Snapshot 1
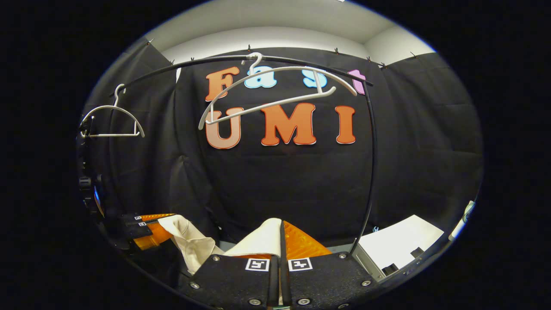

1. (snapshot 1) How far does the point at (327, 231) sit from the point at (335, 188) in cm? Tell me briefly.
My estimate is 47.7 centimetres.
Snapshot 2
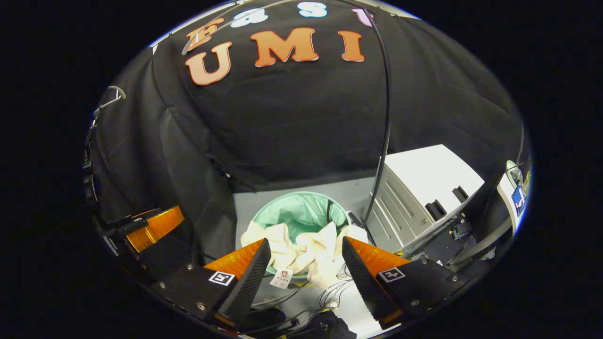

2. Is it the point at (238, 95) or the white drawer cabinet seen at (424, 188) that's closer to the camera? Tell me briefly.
Closer: the white drawer cabinet seen at (424, 188)
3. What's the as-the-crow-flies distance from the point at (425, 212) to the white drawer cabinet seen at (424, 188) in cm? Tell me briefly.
I get 13.4 centimetres.
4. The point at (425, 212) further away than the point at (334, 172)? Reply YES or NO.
NO.
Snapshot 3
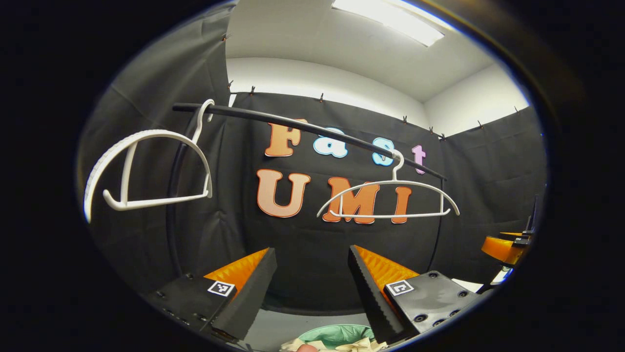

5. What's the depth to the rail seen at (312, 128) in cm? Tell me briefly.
Close to 27.7 centimetres.
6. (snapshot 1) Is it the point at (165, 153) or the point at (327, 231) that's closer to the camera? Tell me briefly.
The point at (165, 153) sits closer.
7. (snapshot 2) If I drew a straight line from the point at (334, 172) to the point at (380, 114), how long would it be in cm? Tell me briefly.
Estimated: 67.0 centimetres.
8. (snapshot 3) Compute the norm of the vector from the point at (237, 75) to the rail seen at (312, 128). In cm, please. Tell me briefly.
Straight line: 191.1 centimetres.
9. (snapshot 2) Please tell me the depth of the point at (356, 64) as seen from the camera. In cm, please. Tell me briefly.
It's 68.7 centimetres away.
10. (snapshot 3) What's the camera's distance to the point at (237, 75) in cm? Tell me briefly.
Close to 132.4 centimetres.
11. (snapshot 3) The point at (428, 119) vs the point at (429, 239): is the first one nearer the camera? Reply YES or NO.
NO.
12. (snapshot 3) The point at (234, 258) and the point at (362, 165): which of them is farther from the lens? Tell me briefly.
The point at (362, 165), it's more distant.
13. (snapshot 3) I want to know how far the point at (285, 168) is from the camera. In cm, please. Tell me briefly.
It's roughly 91.8 centimetres from the lens.
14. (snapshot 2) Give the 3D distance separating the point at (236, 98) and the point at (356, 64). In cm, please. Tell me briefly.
My estimate is 81.7 centimetres.
